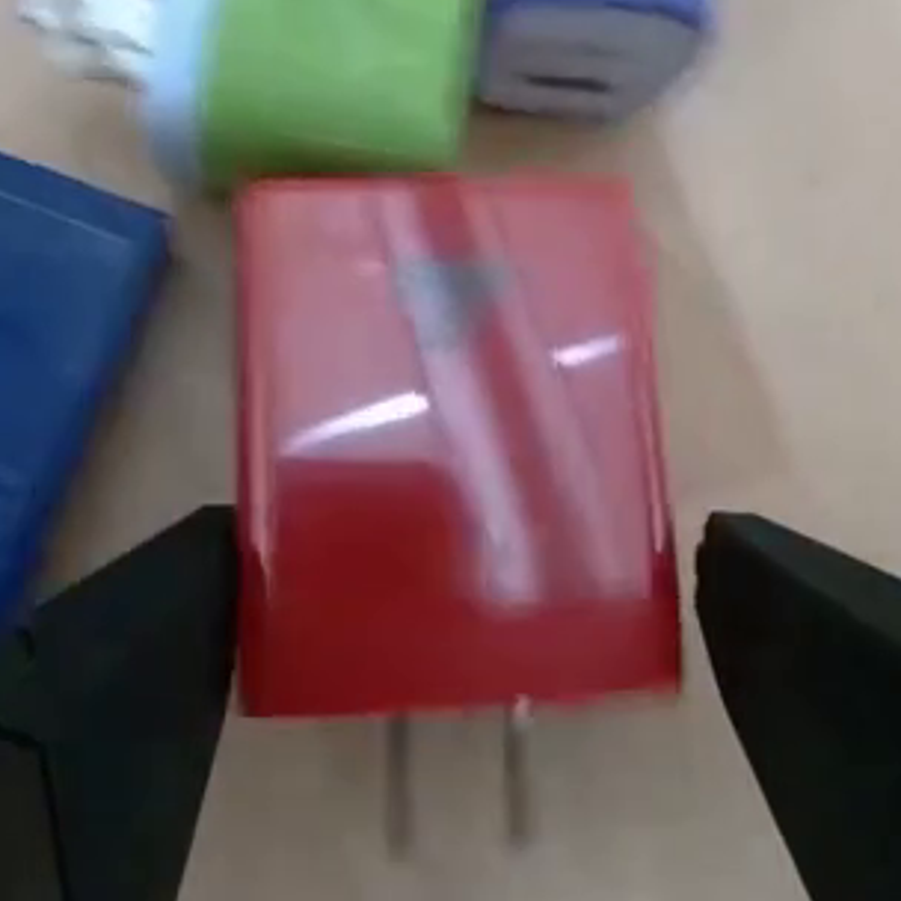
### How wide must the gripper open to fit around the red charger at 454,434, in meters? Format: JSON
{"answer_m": 0.042}

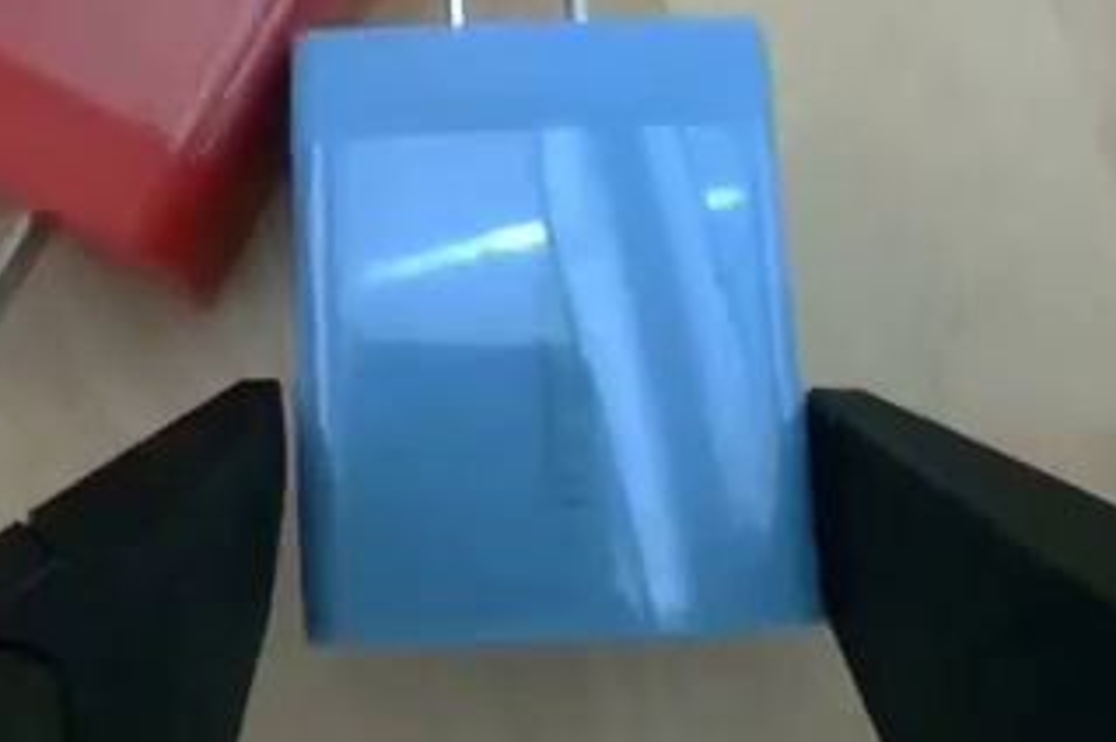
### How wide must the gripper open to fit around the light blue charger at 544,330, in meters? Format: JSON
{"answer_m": 0.043}

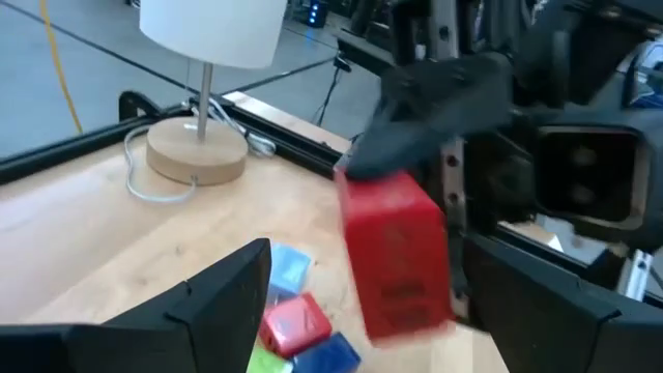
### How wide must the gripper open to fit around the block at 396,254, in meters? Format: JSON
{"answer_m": 0.028}

